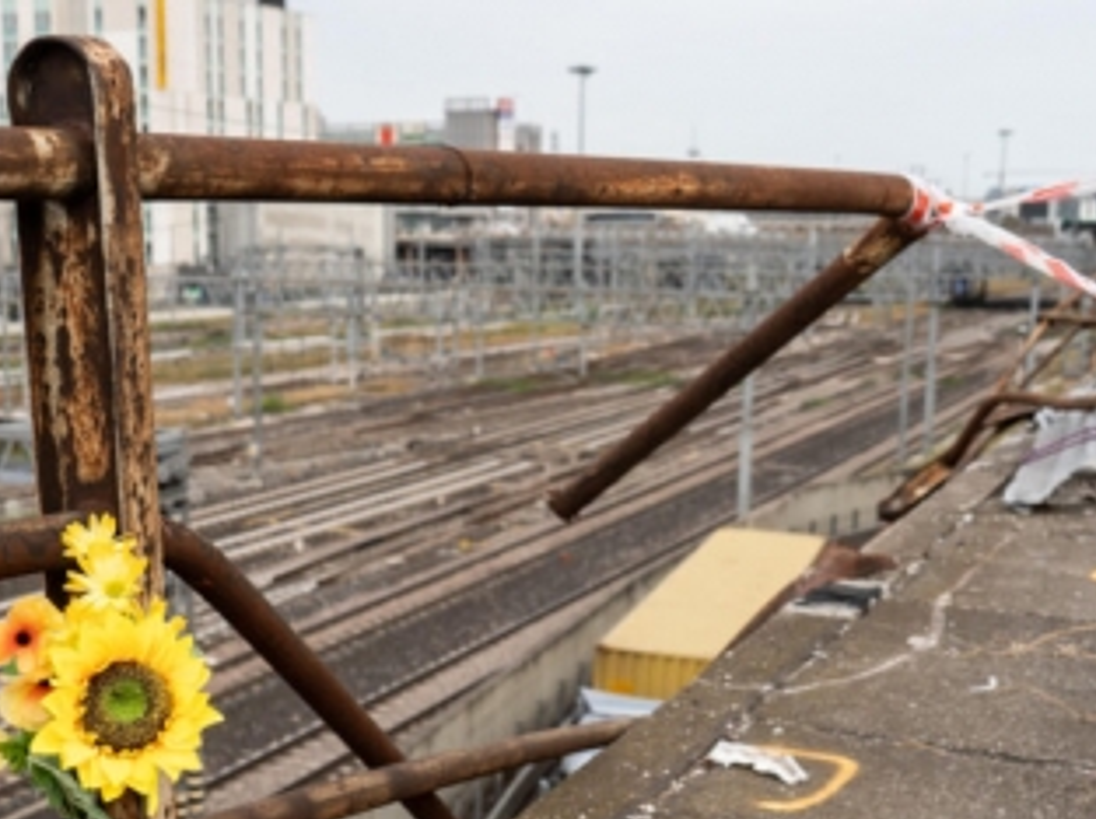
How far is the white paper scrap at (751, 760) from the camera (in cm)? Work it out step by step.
Edges: (710, 749), (810, 777)
True size ~ 24.2 cm
Size in the image = sqrt((810 - 710)**2 + (777 - 749)**2) = 104 px
Focal length ~ 1710 px
Distance = focal length * true size / size in the image = 1710 * 24.2 / 104 = 397.9 cm
